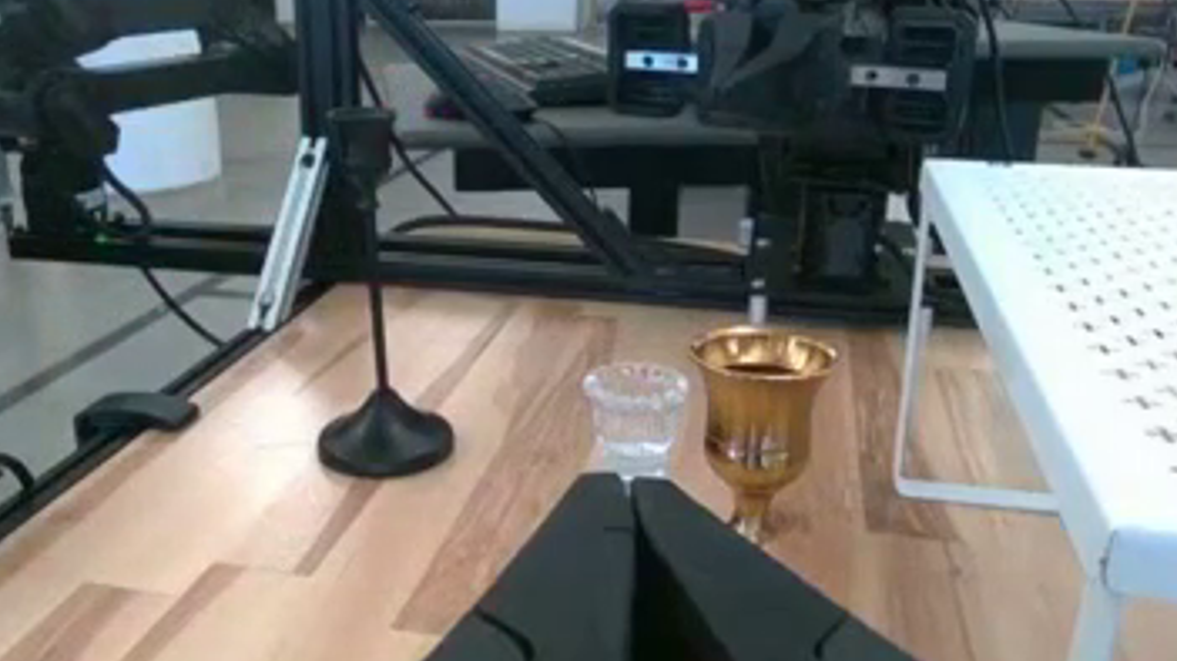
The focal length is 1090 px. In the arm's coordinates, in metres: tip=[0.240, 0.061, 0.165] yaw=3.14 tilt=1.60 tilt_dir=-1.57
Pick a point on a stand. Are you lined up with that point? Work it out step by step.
Stand: at (383, 441)
Spot straight below the gripper: below the image
Error right in the image ~ -0.083 m
Error up in the image ~ 0.392 m
Image right, in the arm's axes = (cos(yaw), sin(yaw)) = (cos(3.14), sin(3.14)) = (-1.000, 0.002)
Image up, in the arm's axes = (-sin(yaw), cos(yaw)) = (-0.002, -1.000)
Move = error right * image right + error up * image up = -0.083 * (-1.000, 0.002) + 0.392 * (-0.002, -1.000) = (0.082, -0.392) m
Goal = tip + move = (0.240, 0.061) + (0.082, -0.392) = (0.322, -0.331) m
Distance to move = sqrt(0.082**2 + (-0.392)**2) = 0.400 m
Lined up (within 0.02 m)? 0.400 >= 0.02, so no
